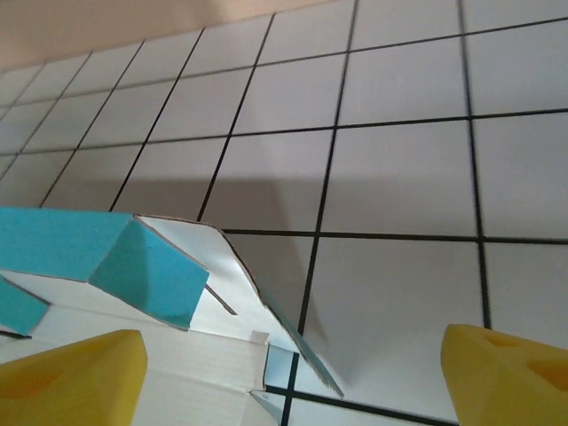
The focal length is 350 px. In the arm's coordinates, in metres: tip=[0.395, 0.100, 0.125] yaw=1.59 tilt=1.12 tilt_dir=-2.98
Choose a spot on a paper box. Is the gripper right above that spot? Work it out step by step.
Paper box: pixel (85, 274)
Spot straight below the gripper: (352, 406)
Gap right in the image ≈ -0.055 m
Gap up in the image ≈ 0.019 m
Image right, in the arm's axes = (cos(yaw), sin(yaw)) = (cos(1.59), sin(1.59)) = (-0.019, 1.000)
Image up, in the arm's axes = (-sin(yaw), cos(yaw)) = (-1.000, -0.019)
Move = gap right · image right + gap up · image up = -0.055 · (-0.019, 1.000) + 0.019 · (-1.000, -0.019) = (-0.018, -0.055) m
Goal = tip + move = (0.395, 0.100) + (-0.018, -0.055) = (0.377, 0.045) m
Distance to move = √((-0.018)² + (-0.055)²) = 0.058 m
Lined up (within 0.02 m)? 0.058 ≥ 0.02, so no
